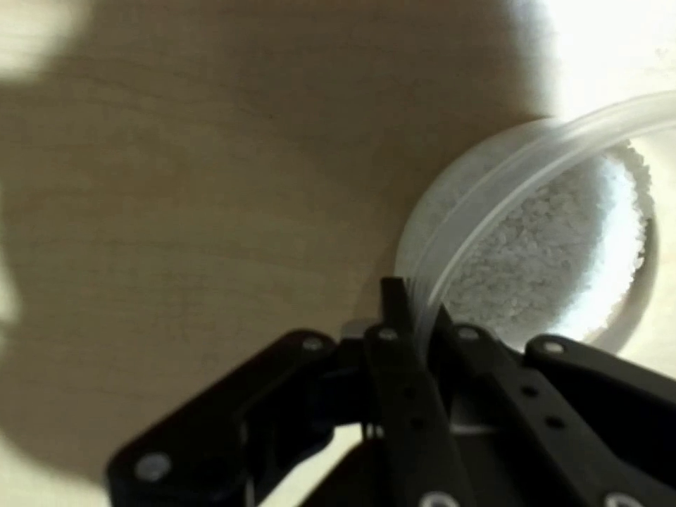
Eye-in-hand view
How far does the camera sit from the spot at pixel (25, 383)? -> 0.242 m.
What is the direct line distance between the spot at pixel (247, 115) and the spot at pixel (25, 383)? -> 0.171 m.
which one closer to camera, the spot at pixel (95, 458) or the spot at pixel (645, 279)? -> The spot at pixel (645, 279).
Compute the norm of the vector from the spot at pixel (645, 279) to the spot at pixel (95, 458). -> 0.274 m.
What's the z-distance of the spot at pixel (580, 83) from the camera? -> 0.194 m.
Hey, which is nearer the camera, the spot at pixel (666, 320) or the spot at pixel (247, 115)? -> The spot at pixel (247, 115).
